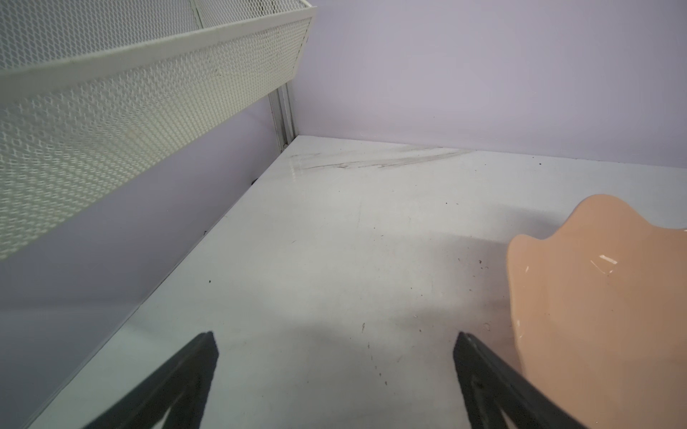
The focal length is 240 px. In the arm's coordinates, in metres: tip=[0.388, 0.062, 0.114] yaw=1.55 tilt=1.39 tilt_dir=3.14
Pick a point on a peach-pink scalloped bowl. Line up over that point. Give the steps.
Peach-pink scalloped bowl: at (597, 280)
Where the gripper would land: (347, 428)
Offset right in the image ≈ 0.195 m
Offset up in the image ≈ 0.071 m
Image right, in the arm's axes = (cos(yaw), sin(yaw)) = (cos(1.55), sin(1.55)) = (0.021, 1.000)
Image up, in the arm's axes = (-sin(yaw), cos(yaw)) = (-1.000, 0.021)
Move = offset right * image right + offset up * image up = 0.195 * (0.021, 1.000) + 0.071 * (-1.000, 0.021) = (-0.067, 0.196) m
Goal = tip + move = (0.388, 0.062) + (-0.067, 0.196) = (0.321, 0.258) m
Length of the move = sqrt((-0.067)^2 + 0.196^2) = 0.207 m
Lined up to begin with (within 0.02 m)? 0.207 >= 0.02, so no
